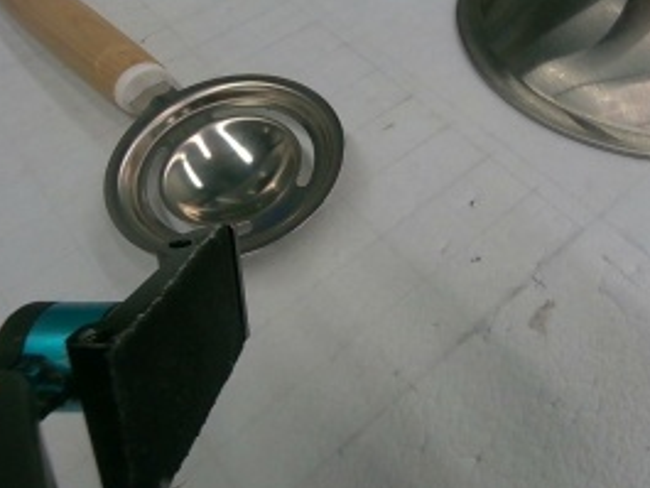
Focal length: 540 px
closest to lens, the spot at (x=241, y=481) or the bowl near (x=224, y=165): the spot at (x=241, y=481)
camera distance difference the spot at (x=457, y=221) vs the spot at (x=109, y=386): 9.3 centimetres
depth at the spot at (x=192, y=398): 8.4 centimetres
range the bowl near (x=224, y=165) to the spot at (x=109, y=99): 5.0 centimetres
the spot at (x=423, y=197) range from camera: 16.7 centimetres
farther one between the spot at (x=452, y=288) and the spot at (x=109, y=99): the spot at (x=109, y=99)
